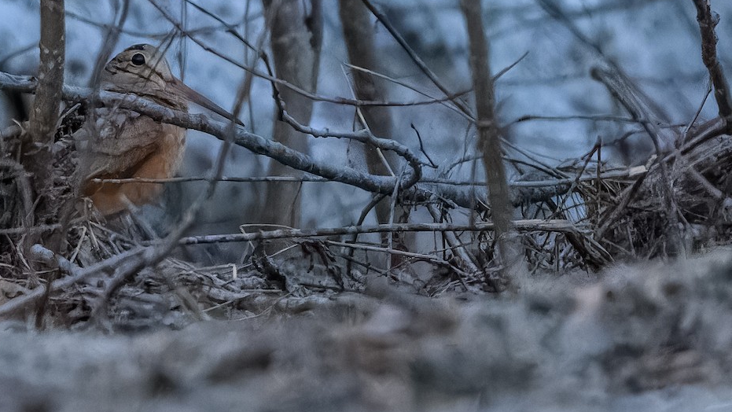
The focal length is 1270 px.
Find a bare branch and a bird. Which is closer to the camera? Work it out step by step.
Bare branch: pixel (382, 228), depth: about 85.6 cm
Bird: pixel (134, 132), depth: about 100.9 cm
Comparison: 85.6 < 100.9
Closer to the camera: bare branch
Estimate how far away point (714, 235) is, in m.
0.86
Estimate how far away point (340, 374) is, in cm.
60.2
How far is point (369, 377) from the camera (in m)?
0.60
